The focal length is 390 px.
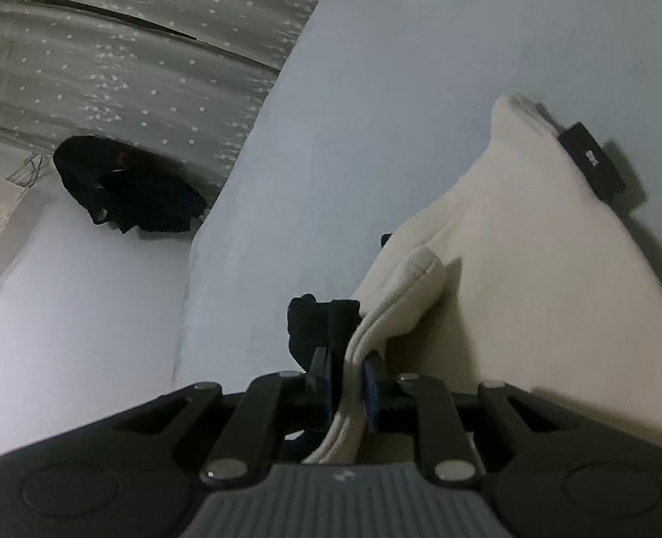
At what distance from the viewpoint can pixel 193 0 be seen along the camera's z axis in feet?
5.565

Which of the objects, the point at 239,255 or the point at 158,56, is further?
the point at 158,56

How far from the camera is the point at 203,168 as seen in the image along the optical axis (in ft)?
8.128

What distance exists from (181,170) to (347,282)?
246.4cm

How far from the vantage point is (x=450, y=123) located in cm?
25.2

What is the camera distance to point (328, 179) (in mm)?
444

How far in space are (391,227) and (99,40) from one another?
245.0cm

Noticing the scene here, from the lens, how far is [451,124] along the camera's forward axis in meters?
0.251

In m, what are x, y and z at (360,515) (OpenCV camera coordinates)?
(0.004, 0.036, 0.049)

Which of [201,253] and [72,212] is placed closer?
[201,253]

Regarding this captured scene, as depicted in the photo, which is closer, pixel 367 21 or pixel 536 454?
pixel 536 454

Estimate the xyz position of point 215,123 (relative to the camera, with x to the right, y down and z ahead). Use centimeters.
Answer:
(-72.8, -91.3, 226.3)

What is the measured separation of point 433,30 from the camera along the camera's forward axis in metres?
0.312

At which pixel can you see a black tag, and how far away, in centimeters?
[594,167], 11.7 centimeters

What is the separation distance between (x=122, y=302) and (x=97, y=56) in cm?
152.5

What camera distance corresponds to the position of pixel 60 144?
83.95 inches

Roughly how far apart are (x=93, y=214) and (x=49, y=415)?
132.0 cm

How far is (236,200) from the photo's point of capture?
1.124 metres
